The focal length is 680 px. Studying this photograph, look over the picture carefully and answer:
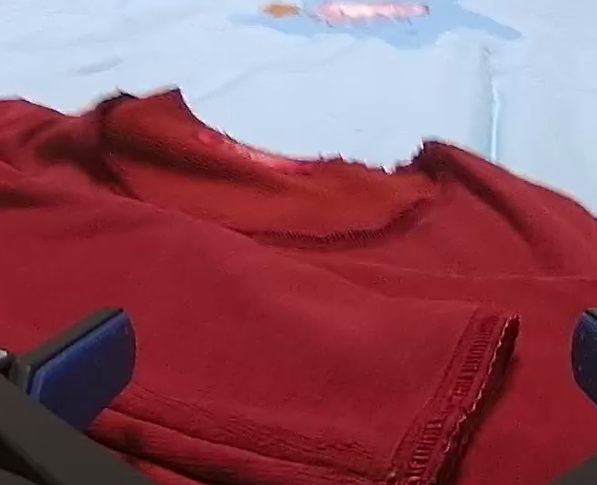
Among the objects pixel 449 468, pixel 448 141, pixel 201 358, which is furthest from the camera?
pixel 448 141

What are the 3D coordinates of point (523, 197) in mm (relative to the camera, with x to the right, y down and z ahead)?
(105, -20, 308)

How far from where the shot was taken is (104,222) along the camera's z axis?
0.268 meters

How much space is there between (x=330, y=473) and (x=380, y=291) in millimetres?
88

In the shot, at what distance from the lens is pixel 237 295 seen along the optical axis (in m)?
0.232

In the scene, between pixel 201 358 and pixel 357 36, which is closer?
pixel 201 358

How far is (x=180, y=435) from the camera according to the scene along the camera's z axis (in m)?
0.184

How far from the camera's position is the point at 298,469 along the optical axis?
0.566 feet

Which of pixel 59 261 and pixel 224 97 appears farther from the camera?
pixel 224 97

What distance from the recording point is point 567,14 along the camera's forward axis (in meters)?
0.672

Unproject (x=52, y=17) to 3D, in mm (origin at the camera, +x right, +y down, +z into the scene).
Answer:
(-255, -222, 638)

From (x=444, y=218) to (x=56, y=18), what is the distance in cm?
49.6

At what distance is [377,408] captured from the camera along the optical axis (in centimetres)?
18.8

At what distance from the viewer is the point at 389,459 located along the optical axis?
172 mm

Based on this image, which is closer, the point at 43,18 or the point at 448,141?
the point at 448,141

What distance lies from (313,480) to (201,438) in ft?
0.115

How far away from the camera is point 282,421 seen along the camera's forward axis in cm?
18.6

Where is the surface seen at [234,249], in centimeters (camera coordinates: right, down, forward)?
(-2.4, 0.3, 25.3)

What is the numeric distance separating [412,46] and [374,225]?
0.305 m

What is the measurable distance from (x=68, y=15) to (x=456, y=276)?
54.6cm

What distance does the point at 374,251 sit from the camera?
28.2 cm

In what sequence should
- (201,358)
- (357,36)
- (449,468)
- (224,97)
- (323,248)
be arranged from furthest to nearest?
(357,36)
(224,97)
(323,248)
(201,358)
(449,468)

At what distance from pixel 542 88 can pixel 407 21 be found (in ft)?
0.699
